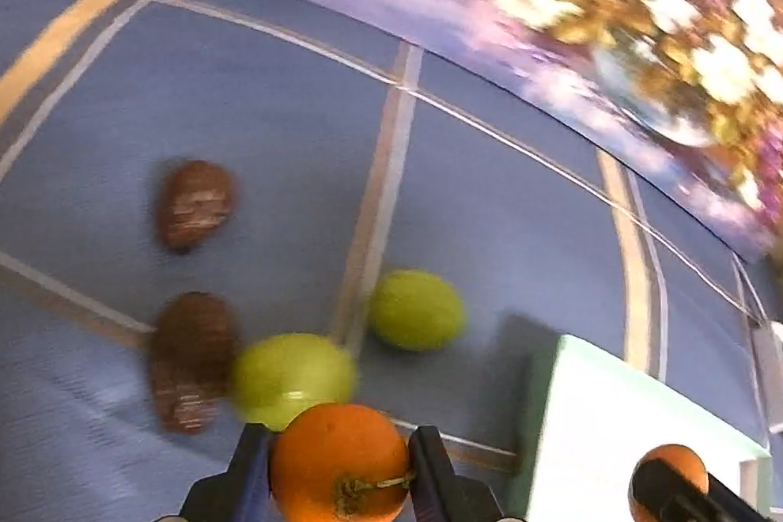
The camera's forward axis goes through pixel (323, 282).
1. In cm, what is the displacement from the camera's optical center to the dark wrinkled date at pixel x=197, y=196? Use the axes x right, y down, z forward.
[-6.1, -5.0, 20.7]
